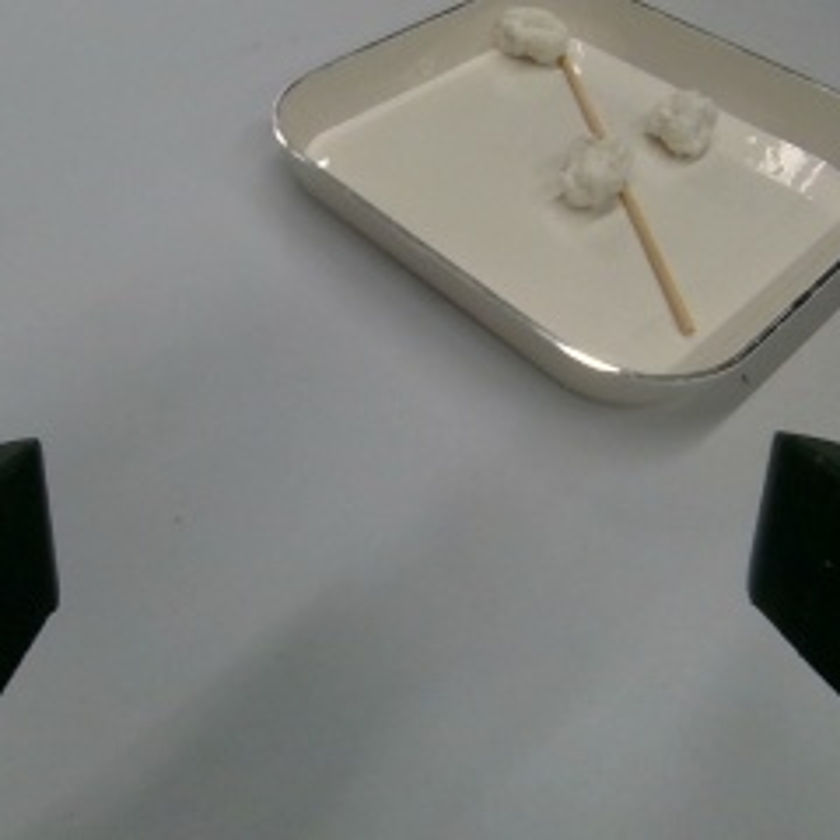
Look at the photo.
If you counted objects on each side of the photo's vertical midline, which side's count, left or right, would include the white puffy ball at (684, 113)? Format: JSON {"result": "right"}
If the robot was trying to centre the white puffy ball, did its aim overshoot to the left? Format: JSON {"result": "yes"}
